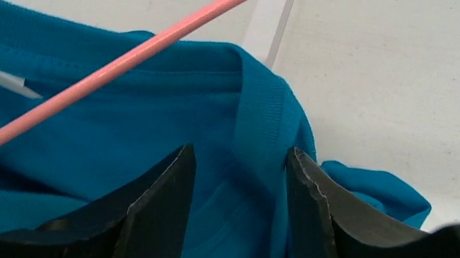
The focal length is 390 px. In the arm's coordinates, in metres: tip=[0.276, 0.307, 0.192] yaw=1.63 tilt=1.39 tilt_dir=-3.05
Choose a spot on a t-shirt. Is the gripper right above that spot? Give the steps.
T-shirt: at (260, 123)
Spot straight below the gripper: (293, 243)
Offset right in the image ≈ 0.010 m (as if seen from straight overhead; perspective puts the point's pixel left of the landing spot)
Offset up in the image ≈ 0.009 m
Image right, in the arm's axes = (cos(yaw), sin(yaw)) = (cos(1.63), sin(1.63)) = (-0.059, 0.998)
Image up, in the arm's axes = (-sin(yaw), cos(yaw)) = (-0.998, -0.059)
Move = offset right × image right + offset up × image up = 0.010 × (-0.059, 0.998) + 0.009 × (-0.998, -0.059) = (-0.010, 0.009) m
New position = tip + move = (0.276, 0.307) + (-0.010, 0.009) = (0.266, 0.316) m
Distance to move = √((-0.010)² + 0.009²) = 0.013 m
Lined up (within 0.02 m)? 0.013 < 0.02, so yes
